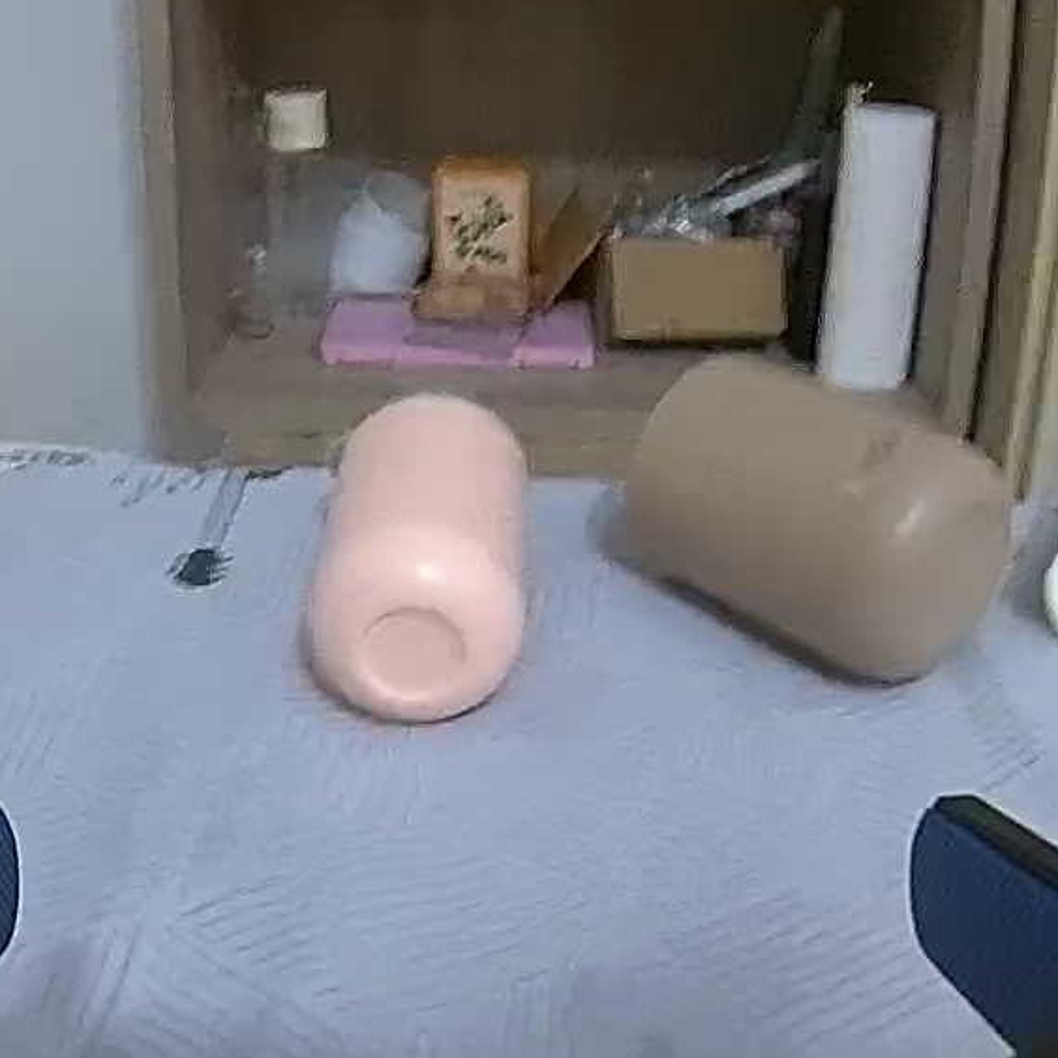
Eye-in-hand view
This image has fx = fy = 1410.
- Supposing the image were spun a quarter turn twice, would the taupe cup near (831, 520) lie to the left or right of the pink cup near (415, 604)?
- left
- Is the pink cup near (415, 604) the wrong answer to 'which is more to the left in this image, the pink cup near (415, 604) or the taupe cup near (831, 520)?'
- no
